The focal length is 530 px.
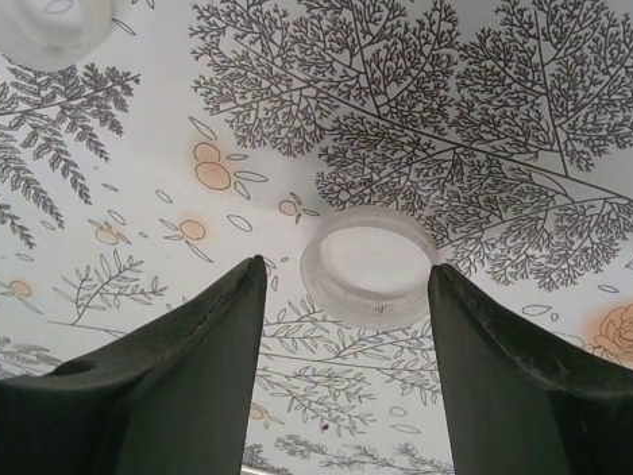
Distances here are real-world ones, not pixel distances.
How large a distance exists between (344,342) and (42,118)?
12.3 cm

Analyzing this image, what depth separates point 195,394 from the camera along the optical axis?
86 millimetres

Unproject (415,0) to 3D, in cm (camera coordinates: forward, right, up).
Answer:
(11.8, 2.3, 5.5)

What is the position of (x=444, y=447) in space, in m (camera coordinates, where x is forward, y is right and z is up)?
(0.219, 0.053, -0.086)

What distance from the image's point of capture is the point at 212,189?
16.6 cm

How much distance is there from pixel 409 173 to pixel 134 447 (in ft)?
0.340

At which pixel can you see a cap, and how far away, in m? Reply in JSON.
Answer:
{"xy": [366, 266], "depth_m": 0.170}

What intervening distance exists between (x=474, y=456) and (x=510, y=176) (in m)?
0.075

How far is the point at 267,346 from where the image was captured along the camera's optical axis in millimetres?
205

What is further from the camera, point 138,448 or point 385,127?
point 385,127

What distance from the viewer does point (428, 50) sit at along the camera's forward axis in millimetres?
124

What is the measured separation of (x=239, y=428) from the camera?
12.0 cm

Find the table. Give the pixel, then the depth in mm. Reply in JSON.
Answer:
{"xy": [485, 43], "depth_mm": 120}

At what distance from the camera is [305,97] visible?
0.139m

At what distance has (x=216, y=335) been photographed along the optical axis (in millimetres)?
98

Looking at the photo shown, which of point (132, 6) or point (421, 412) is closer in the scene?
point (132, 6)

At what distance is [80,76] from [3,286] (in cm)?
11.0

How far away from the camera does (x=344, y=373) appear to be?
205 mm

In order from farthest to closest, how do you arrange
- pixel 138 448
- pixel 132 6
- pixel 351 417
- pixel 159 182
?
pixel 351 417, pixel 159 182, pixel 132 6, pixel 138 448
